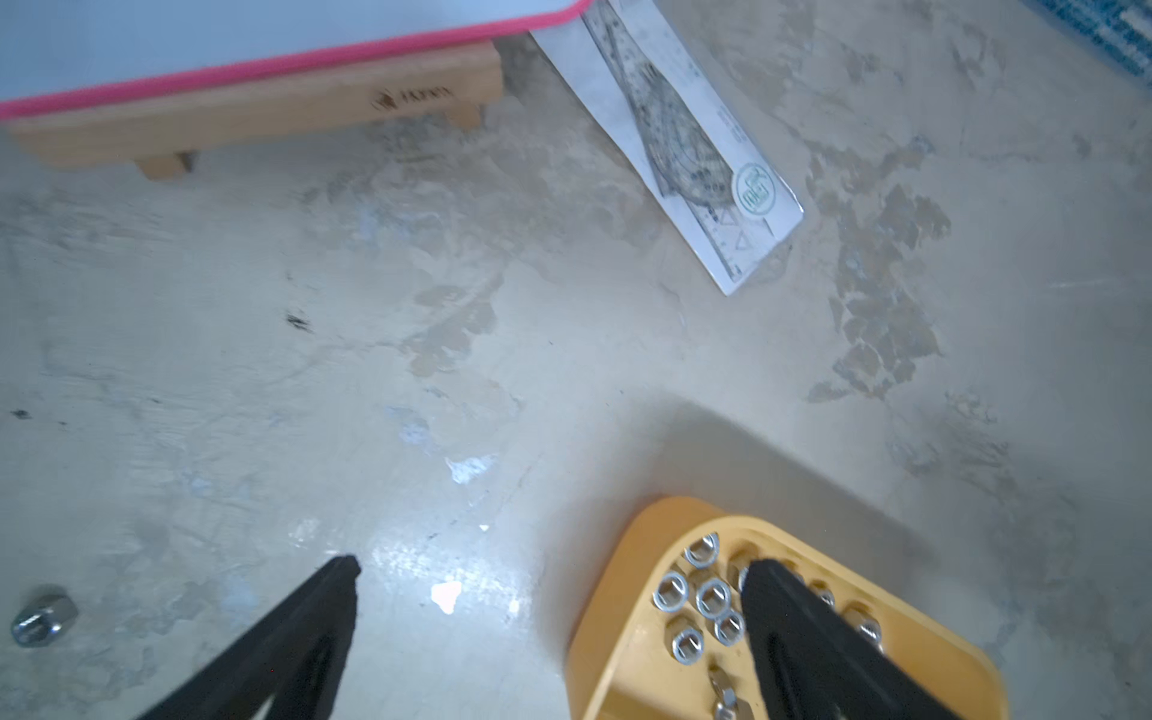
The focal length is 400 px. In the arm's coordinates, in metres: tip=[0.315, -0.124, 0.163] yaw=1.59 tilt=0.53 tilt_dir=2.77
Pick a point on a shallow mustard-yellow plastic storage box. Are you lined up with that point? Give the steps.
Shallow mustard-yellow plastic storage box: pixel (626, 678)
Spot straight below the gripper: (504, 446)
Offset right in the image: about 0.075 m
Offset up in the image: about -0.138 m
Image right, in the arm's axes = (cos(yaw), sin(yaw)) = (cos(1.59), sin(1.59)) = (-0.019, 1.000)
Image up, in the arm's axes = (-sin(yaw), cos(yaw)) = (-1.000, -0.019)
Move = offset right * image right + offset up * image up = 0.075 * (-0.019, 1.000) + (-0.138) * (-1.000, -0.019) = (0.137, 0.078) m
Goal = tip + move = (0.315, -0.124) + (0.137, 0.078) = (0.452, -0.046) m
Length of the move = sqrt(0.137^2 + 0.078^2) = 0.158 m
Lined up (within 0.02 m)? 0.158 >= 0.02, so no
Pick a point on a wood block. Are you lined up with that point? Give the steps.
Wood block: pixel (434, 81)
Spot straight below the gripper: (504, 446)
Offset right in the image: about -0.036 m
Offset up in the image: about 0.163 m
Image right, in the arm's axes = (cos(yaw), sin(yaw)) = (cos(1.59), sin(1.59)) = (-0.019, 1.000)
Image up, in the arm's axes = (-sin(yaw), cos(yaw)) = (-1.000, -0.019)
Move = offset right * image right + offset up * image up = -0.036 * (-0.019, 1.000) + 0.163 * (-1.000, -0.019) = (-0.162, -0.039) m
Goal = tip + move = (0.315, -0.124) + (-0.162, -0.039) = (0.153, -0.163) m
Length of the move = sqrt((-0.162)^2 + (-0.039)^2) = 0.167 m
Lined up (within 0.02 m)? 0.167 >= 0.02, so no
